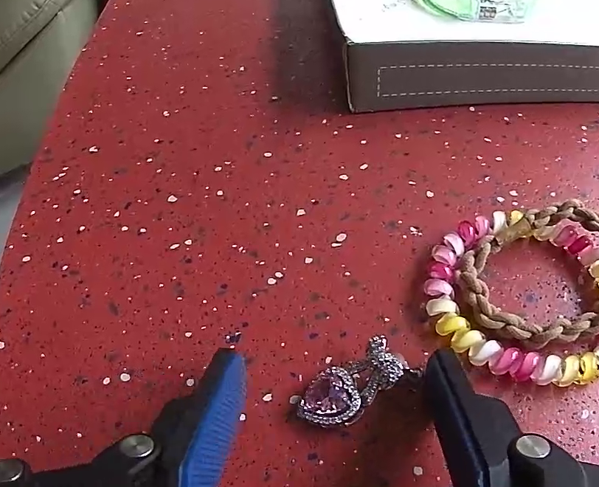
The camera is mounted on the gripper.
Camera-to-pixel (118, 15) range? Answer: approximately 0.307 meters
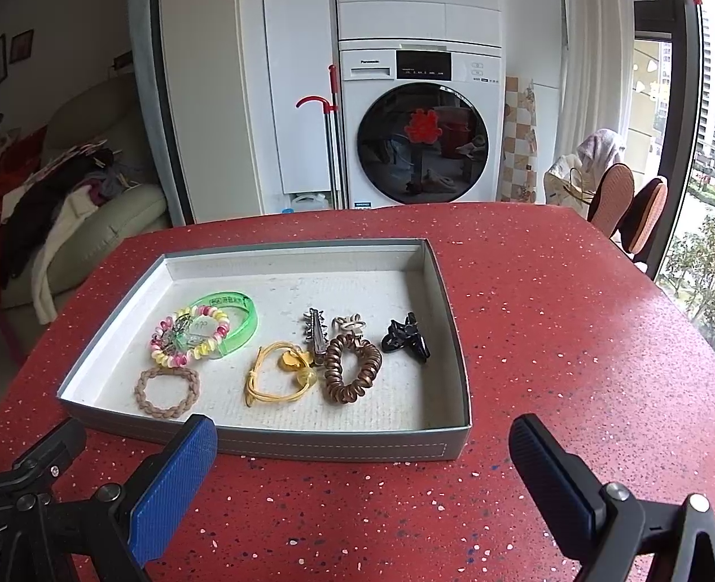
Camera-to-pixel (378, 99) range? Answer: approximately 1.116 meters
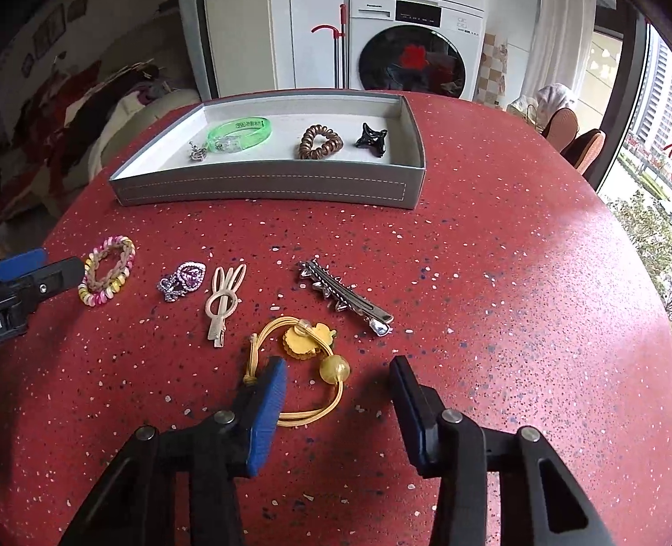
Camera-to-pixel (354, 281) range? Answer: approximately 0.159 meters
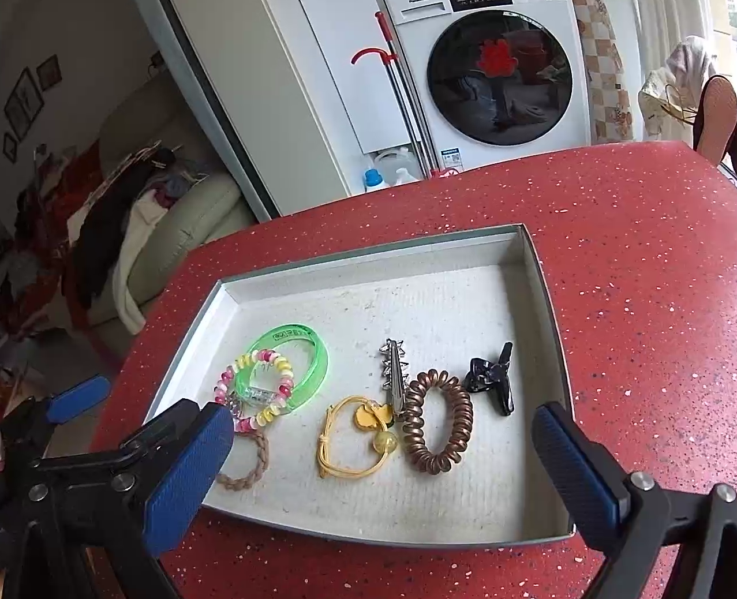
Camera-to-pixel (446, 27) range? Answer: approximately 0.854 meters
